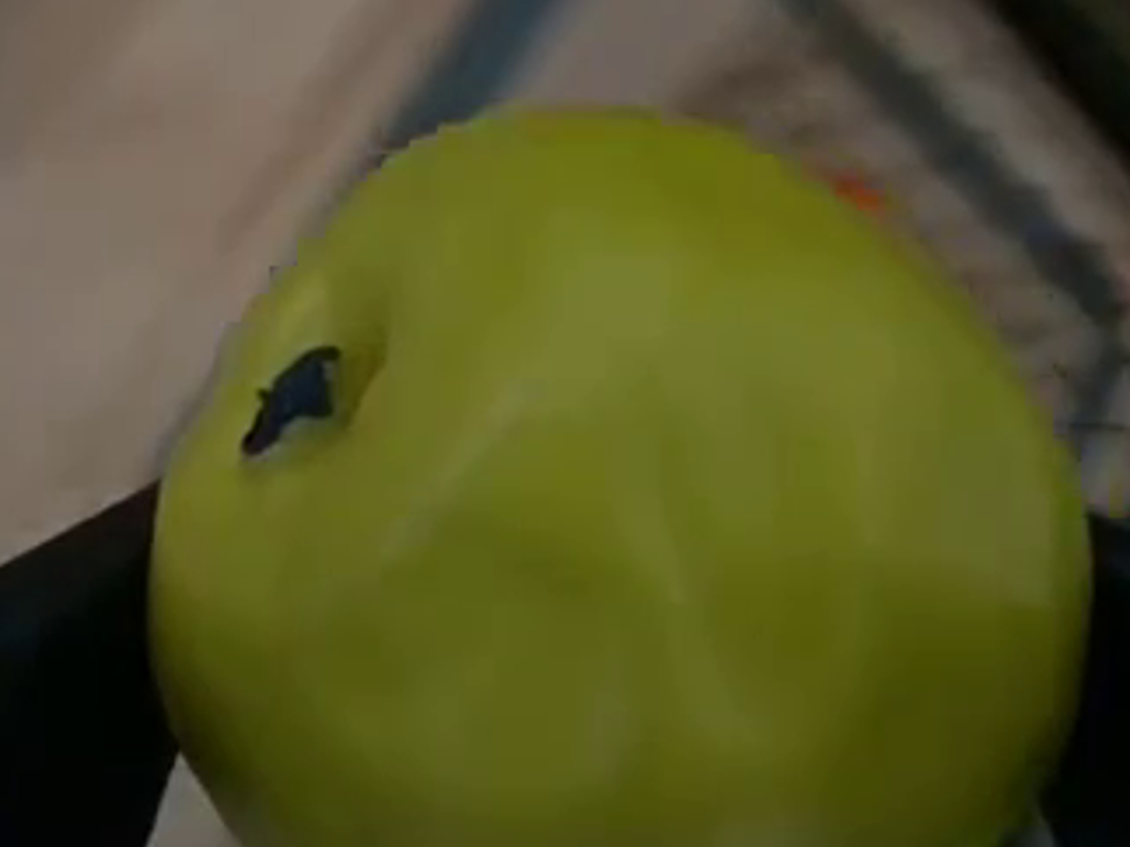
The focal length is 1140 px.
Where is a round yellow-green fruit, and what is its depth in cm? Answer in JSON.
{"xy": [620, 530], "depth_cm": 7.5}
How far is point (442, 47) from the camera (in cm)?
31.4
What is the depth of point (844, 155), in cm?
38.0
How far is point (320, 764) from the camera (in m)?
0.079
